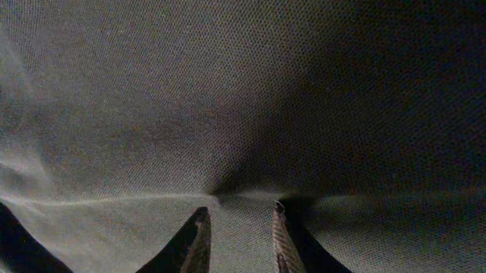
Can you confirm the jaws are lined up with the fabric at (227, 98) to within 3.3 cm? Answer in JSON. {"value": false}
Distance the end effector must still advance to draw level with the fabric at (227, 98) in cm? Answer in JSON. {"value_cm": 1.2}
